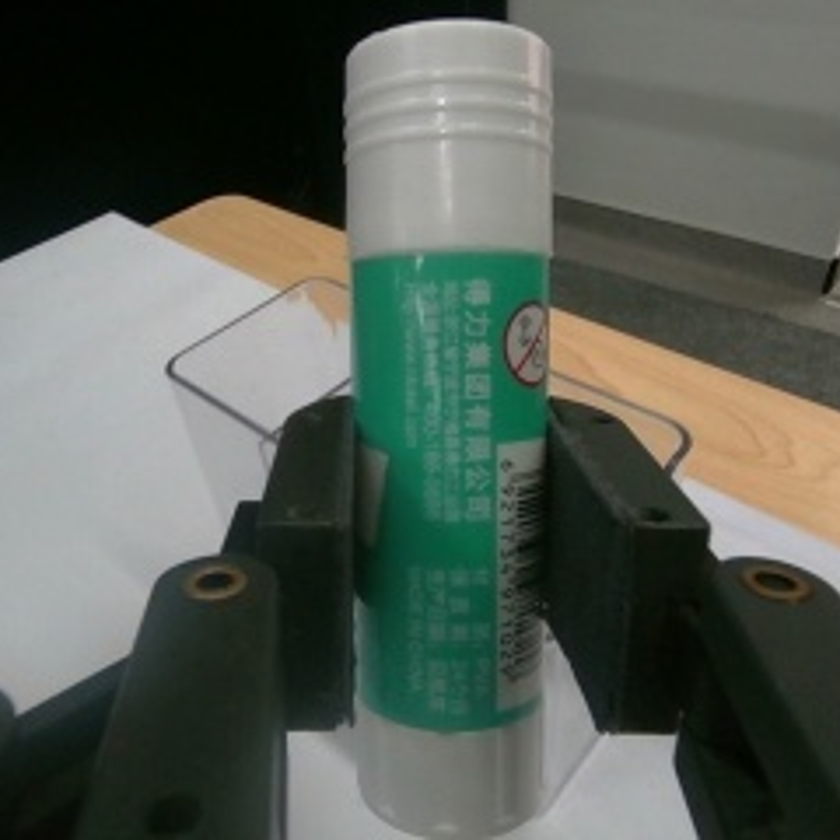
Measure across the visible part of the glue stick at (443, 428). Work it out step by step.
Real size ≈ 2.2 cm
Edges: (358, 428), (544, 428)
Size in pixels = 544 - 358 = 186 px
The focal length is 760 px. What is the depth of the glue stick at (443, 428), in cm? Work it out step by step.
Distance = focal length · real size / size in pixels = 760 · 2.2 / 186 = 9.0 cm
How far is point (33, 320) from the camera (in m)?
0.444
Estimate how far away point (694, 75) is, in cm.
148.3
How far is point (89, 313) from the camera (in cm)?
44.3
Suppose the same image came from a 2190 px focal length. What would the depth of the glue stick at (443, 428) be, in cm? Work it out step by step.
Distance = focal length · real size / size in pixels = 2190 · 2.2 / 186 = 25.9 cm
